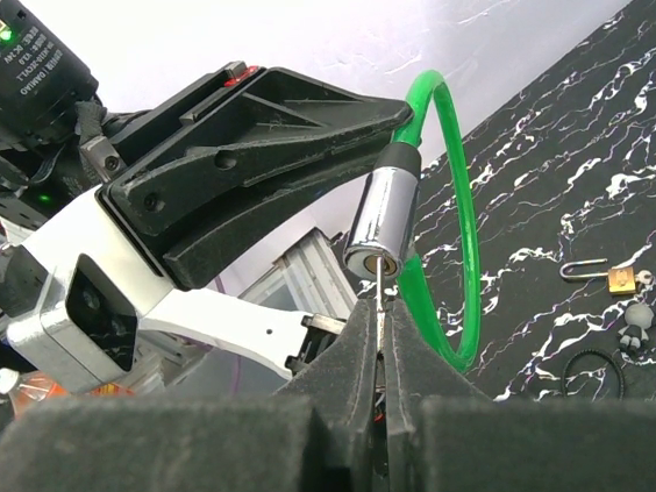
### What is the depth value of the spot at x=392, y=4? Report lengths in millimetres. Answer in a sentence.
From the lens, the spot at x=392, y=4 is about 678 millimetres away.

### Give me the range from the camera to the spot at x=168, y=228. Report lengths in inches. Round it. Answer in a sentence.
The camera is separated from the spot at x=168, y=228 by 9 inches.

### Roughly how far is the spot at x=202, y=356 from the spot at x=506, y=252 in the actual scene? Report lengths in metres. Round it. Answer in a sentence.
A straight line from the spot at x=202, y=356 to the spot at x=506, y=252 would be 0.52 metres long.

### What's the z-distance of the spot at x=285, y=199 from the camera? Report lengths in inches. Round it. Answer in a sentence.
The spot at x=285, y=199 has a depth from the camera of 9 inches.

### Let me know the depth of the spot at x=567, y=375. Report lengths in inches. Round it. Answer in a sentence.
In camera coordinates, the spot at x=567, y=375 has a depth of 20 inches.

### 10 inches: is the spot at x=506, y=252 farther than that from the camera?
yes

